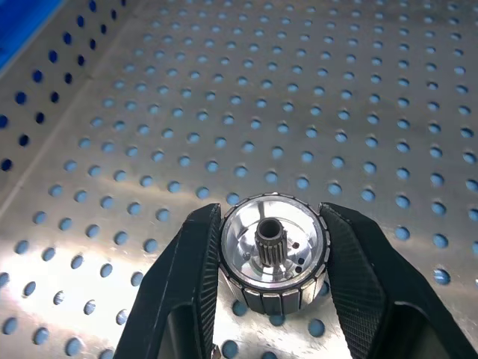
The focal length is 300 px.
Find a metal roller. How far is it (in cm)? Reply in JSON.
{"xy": [272, 262], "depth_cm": 8.5}
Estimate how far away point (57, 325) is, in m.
0.13
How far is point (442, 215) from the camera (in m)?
0.14
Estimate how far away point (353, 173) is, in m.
0.15
